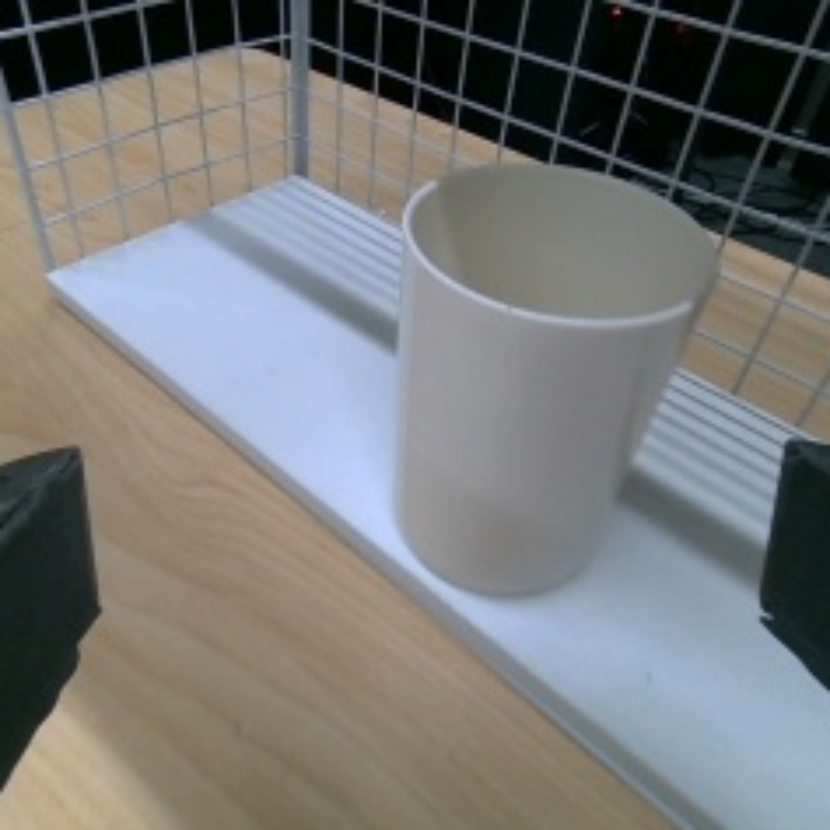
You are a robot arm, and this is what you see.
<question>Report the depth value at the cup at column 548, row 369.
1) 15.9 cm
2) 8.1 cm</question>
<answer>1</answer>
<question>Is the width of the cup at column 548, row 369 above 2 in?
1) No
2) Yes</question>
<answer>2</answer>
